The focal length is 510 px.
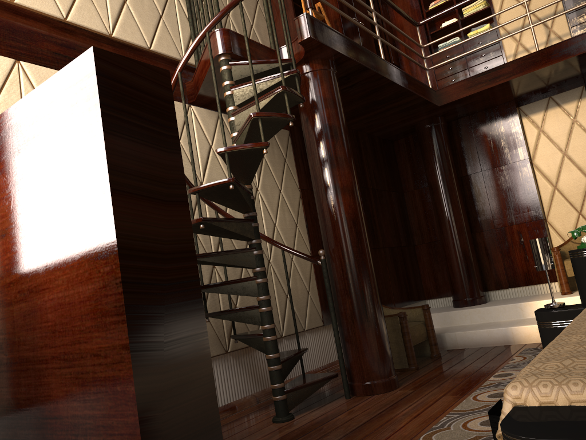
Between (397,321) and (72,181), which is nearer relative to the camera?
(72,181)

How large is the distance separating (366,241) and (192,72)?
1875 mm

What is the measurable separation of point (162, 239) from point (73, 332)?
41cm

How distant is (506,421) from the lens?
3.75ft

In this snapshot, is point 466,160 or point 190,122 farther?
point 466,160

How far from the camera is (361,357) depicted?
3162mm

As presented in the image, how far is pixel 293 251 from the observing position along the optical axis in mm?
3371

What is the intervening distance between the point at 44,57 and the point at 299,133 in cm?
236

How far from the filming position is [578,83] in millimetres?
4855

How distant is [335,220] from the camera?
3285 mm

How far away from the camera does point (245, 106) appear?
3021 mm

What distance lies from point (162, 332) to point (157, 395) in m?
0.18

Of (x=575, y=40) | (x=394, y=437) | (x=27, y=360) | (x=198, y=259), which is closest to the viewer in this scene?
(x=27, y=360)

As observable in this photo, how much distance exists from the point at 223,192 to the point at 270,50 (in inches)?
50.3

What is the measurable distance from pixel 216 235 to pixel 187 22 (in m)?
1.85

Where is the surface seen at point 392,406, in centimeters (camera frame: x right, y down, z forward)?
(54, 102, 277)

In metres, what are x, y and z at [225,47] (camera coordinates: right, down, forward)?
(-0.41, -1.06, 3.13)

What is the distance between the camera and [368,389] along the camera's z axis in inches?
123

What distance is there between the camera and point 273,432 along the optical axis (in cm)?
266

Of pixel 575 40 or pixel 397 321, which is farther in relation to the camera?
pixel 575 40

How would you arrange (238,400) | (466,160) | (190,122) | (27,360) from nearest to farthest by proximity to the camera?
(27,360) → (238,400) → (190,122) → (466,160)

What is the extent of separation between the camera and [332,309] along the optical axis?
3205 millimetres

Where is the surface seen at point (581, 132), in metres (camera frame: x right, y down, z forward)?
(2.73, -0.83, 4.80)
